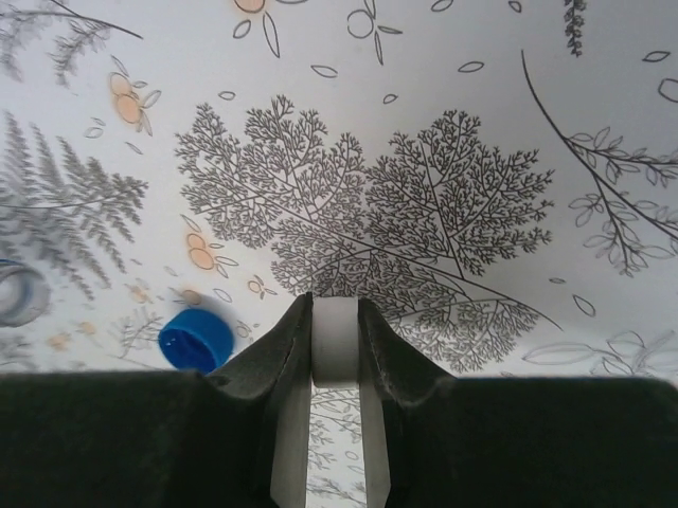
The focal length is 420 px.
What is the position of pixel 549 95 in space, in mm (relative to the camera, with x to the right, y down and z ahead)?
(49, -37, 97)

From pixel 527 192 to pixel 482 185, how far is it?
11 mm

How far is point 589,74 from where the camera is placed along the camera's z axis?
9.3 cm

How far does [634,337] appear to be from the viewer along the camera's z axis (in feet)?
0.394

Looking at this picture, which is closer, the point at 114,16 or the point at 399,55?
the point at 399,55

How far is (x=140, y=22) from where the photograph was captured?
0.124 metres

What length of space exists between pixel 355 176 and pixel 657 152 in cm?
7.5

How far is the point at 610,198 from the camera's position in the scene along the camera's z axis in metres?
0.104

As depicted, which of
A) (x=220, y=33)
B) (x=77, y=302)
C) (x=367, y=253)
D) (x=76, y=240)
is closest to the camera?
(x=220, y=33)

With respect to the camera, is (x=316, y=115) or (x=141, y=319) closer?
(x=316, y=115)

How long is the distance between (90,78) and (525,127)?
0.140 meters

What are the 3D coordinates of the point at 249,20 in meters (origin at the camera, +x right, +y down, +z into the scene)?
(-0.025, -0.063, 0.113)

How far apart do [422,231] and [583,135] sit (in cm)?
4.8

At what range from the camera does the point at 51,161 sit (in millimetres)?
169

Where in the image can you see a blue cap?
(196, 339)

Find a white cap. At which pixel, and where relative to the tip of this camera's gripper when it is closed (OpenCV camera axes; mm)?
(336, 333), offset (0, 6, -18)

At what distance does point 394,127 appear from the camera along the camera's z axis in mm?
114

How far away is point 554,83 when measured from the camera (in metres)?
0.096

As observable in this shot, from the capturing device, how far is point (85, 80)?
0.142 m
